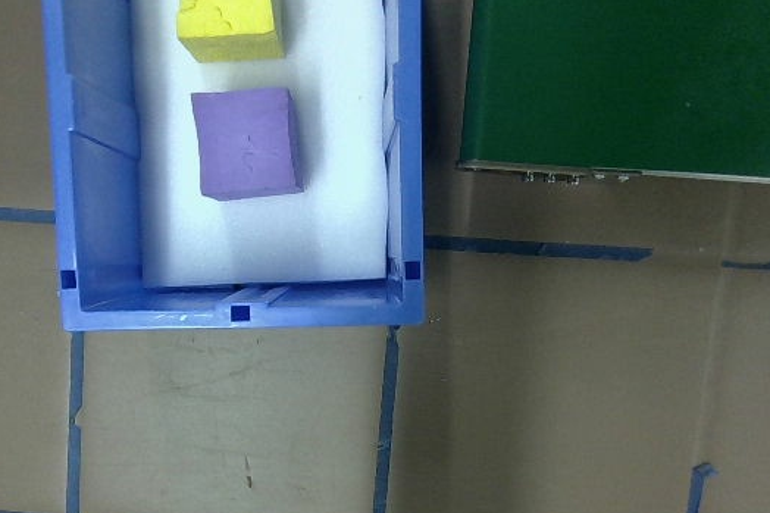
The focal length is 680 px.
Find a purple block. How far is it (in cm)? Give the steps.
Location: (246, 128)
Endpoints: (242, 91), (252, 196)
Apparent size = √((252 − 242)² + (196 − 91)²) = 105 px
Physical size ≈ 6.3 cm
Distance = focal length × physical size / apparent size = 680 × 6.3 / 105 = 40.8 cm
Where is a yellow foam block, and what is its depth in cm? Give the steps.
Location: (229, 13)
Endpoints: (178, 16), (278, 16)
Apparent size = 278 − 178 = 100 px
Physical size ≈ 5.9 cm
Distance = focal length × physical size / apparent size = 680 × 5.9 / 100 = 40.1 cm
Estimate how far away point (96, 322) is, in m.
0.388
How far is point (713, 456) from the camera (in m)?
0.512
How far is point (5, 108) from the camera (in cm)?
50.0
